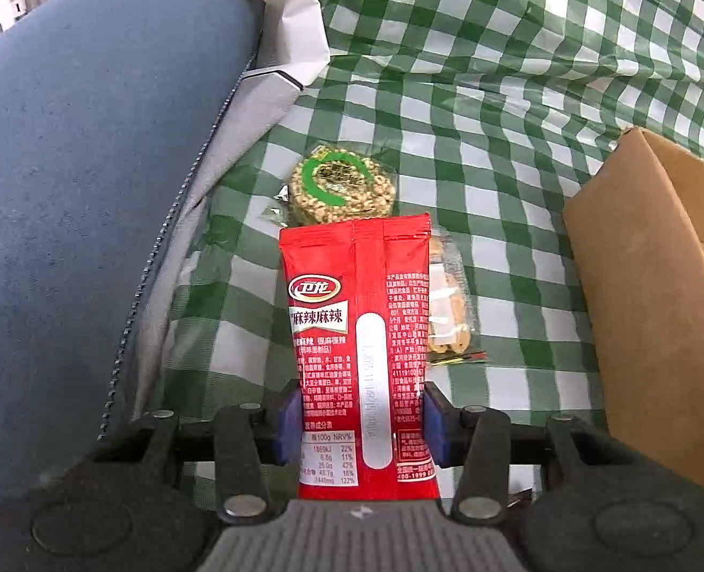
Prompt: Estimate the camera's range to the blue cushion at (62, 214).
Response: About 5.2 inches

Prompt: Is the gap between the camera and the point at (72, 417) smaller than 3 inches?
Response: No

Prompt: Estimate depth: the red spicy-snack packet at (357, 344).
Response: About 5.5 inches

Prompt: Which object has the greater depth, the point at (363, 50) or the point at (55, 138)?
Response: The point at (363, 50)

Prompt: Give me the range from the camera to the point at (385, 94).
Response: About 15.5 inches

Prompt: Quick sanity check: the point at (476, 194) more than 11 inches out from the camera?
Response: Yes

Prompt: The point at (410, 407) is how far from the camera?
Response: About 5.3 inches

